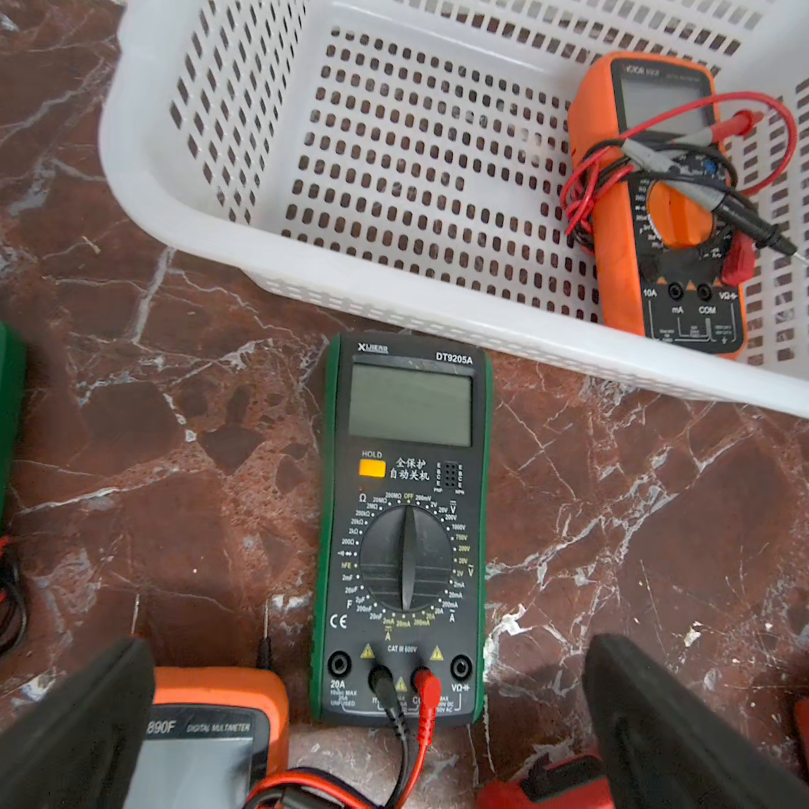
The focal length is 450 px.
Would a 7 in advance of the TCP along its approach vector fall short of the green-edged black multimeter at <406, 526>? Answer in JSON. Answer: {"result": false}
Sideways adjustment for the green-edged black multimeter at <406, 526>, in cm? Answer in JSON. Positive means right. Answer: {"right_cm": 1.8}
